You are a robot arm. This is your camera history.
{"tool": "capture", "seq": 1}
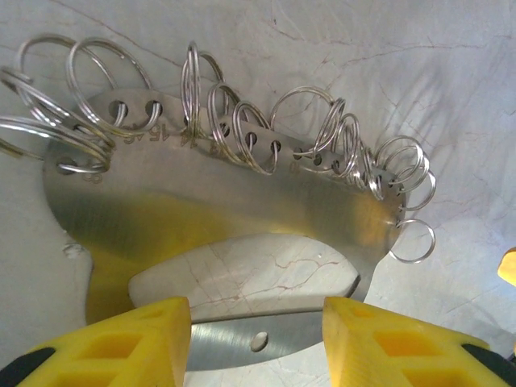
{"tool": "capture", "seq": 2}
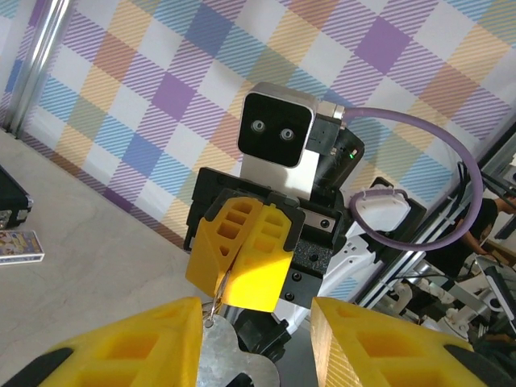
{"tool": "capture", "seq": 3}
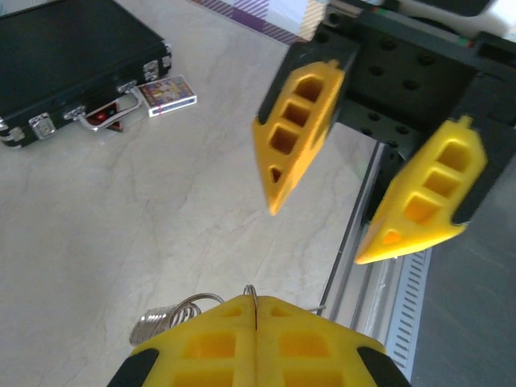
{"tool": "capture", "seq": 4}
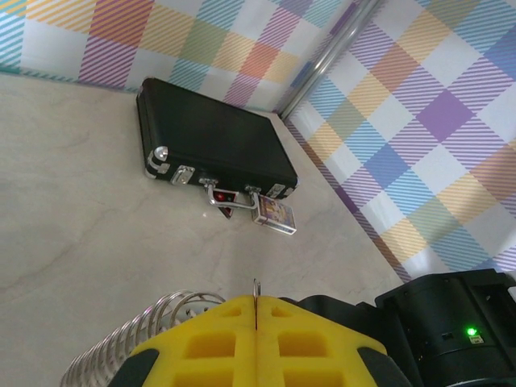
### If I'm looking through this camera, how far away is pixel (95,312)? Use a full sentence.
Relative to the camera, pixel (95,312) sits at a depth of 33.9 cm.

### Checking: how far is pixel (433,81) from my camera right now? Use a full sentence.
The distance between the lens and pixel (433,81) is 73.8 cm.

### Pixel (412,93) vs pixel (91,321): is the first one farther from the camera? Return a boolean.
true

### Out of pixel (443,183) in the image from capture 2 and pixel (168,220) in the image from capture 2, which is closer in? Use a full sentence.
The nearer to the camera, of pixel (443,183) in the image from capture 2 and pixel (168,220) in the image from capture 2, is pixel (443,183) in the image from capture 2.

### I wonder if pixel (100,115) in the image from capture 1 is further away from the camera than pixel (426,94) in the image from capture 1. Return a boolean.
false

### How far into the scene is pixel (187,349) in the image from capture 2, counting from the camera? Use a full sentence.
The distance between the camera and pixel (187,349) in the image from capture 2 comes out to 7.6 cm.

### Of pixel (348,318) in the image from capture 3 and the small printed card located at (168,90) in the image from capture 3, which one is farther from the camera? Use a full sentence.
Of the small printed card located at (168,90) in the image from capture 3 and pixel (348,318) in the image from capture 3, the more distant from the viewpoint is the small printed card located at (168,90) in the image from capture 3.

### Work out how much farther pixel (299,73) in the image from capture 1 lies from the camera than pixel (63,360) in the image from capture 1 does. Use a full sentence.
Pixel (299,73) in the image from capture 1 is farther from the camera than pixel (63,360) in the image from capture 1 by 4.7 cm.

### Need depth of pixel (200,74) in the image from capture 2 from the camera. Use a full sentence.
The distance between the lens and pixel (200,74) in the image from capture 2 is 76.0 cm.

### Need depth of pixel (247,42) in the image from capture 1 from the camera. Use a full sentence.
Along the camera's viewing axis, pixel (247,42) in the image from capture 1 is 9.4 cm out.

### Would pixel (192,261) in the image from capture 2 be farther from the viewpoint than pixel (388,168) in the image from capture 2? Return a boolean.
false

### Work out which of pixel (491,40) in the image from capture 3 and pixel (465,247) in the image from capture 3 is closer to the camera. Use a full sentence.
For pixel (491,40) in the image from capture 3 versus pixel (465,247) in the image from capture 3, closer to the camera is pixel (491,40) in the image from capture 3.

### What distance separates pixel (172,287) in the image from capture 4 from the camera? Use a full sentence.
The camera sees pixel (172,287) in the image from capture 4 at a depth of 40.8 cm.

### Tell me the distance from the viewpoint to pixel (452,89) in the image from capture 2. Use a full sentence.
Pixel (452,89) in the image from capture 2 appears at a camera distance of 69.1 cm.

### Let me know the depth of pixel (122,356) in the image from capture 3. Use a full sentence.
Measured from the camera, pixel (122,356) in the image from capture 3 is 35.5 cm away.

